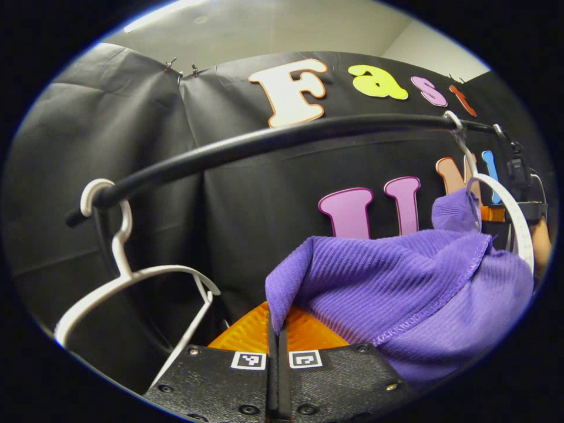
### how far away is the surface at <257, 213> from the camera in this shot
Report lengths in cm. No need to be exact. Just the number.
47

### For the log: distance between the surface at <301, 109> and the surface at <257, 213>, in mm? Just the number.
370

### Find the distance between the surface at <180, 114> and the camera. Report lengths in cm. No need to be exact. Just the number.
44

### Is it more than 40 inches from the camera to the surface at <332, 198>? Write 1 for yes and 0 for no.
0

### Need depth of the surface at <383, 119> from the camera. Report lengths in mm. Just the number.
106

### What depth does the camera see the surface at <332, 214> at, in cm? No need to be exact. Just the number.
46

